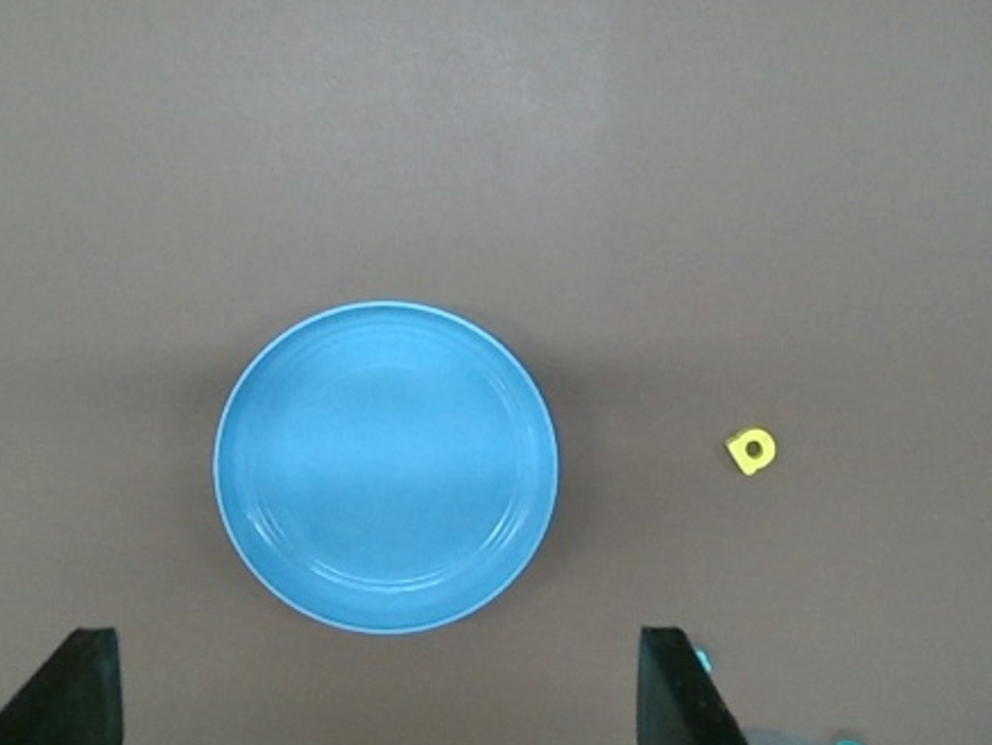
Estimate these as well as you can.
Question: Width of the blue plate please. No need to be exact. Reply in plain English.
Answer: Maybe 20 cm.

